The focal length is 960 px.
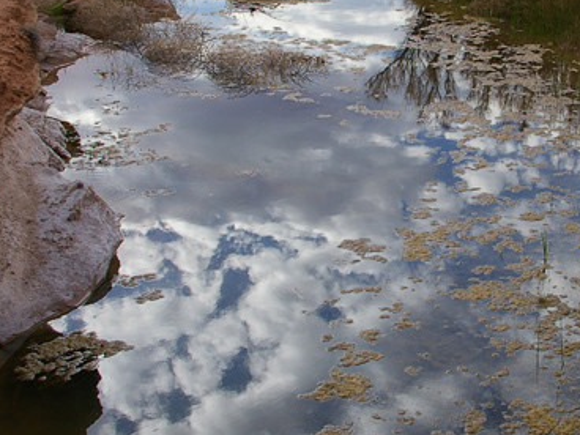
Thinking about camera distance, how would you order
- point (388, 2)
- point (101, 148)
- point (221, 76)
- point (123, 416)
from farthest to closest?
point (388, 2), point (221, 76), point (101, 148), point (123, 416)

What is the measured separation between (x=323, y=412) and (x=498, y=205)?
2265 millimetres

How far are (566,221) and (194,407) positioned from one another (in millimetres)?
2606

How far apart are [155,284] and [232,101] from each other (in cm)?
305

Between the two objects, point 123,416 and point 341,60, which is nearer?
point 123,416

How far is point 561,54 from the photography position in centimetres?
879

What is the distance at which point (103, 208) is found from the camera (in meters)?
6.01

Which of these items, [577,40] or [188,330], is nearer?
[188,330]

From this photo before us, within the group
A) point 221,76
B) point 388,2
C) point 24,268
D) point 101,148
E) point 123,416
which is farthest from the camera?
point 388,2

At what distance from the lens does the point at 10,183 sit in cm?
566

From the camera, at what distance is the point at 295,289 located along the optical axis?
17.6 feet

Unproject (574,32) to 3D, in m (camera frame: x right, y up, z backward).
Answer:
(2.79, 1.81, -9.07)

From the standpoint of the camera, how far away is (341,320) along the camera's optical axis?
5.01m

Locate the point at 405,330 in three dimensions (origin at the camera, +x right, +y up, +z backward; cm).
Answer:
(59, -56, -486)

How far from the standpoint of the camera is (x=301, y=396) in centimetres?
447

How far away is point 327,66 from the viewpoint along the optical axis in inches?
354

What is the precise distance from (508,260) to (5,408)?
2.68 m

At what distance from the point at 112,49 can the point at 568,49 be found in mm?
4465

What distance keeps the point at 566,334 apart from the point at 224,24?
6.50 metres

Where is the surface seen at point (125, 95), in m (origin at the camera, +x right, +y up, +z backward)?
(-1.41, 1.07, -8.50)

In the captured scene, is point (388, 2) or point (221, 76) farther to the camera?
point (388, 2)

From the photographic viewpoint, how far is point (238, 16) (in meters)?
10.6

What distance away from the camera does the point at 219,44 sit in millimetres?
9506
